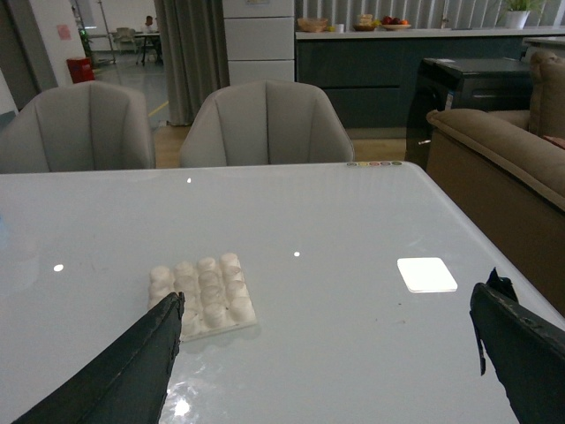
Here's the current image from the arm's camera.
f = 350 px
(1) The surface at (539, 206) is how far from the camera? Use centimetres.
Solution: About 103.6 centimetres from the camera.
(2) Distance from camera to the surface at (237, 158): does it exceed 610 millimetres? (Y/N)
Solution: Y
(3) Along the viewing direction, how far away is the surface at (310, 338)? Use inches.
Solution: Its depth is about 16.5 inches.
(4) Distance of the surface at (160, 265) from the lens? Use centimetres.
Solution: Approximately 54.4 centimetres.
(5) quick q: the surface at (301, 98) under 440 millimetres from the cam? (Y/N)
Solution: N
